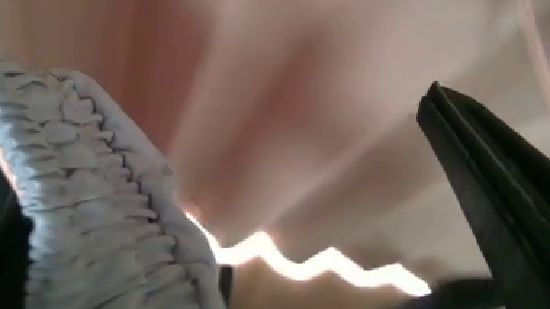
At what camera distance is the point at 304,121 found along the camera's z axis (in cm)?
68.1

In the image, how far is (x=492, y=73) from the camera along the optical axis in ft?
1.88

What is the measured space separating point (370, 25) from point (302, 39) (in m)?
0.07

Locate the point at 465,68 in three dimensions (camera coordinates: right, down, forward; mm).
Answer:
(216, -99, 565)

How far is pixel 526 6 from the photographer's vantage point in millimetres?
482

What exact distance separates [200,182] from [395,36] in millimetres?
489

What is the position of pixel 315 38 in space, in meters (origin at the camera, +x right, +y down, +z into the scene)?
(0.044, -0.129, 0.528)

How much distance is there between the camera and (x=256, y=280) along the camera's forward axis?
3.671 feet

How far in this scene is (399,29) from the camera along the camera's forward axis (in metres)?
0.51

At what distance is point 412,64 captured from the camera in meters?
0.56

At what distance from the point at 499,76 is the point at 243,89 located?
30.4 cm

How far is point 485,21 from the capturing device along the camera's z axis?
49.9 centimetres

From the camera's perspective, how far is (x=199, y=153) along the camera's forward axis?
0.79 meters

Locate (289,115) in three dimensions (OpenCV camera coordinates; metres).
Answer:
(0.018, -0.055, 0.670)

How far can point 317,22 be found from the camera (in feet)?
1.66
